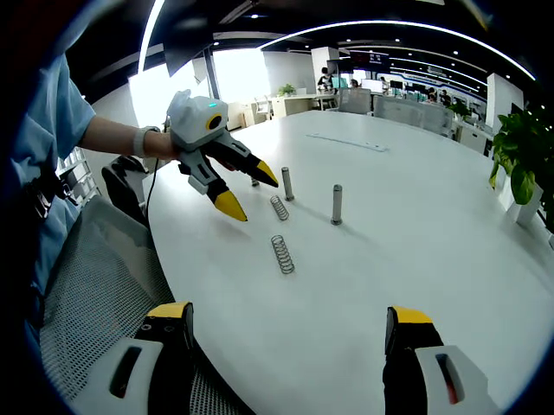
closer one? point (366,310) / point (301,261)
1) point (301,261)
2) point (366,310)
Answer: 2
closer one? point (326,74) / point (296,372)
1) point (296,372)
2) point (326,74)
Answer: 1
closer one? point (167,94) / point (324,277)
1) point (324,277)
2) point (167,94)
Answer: 1
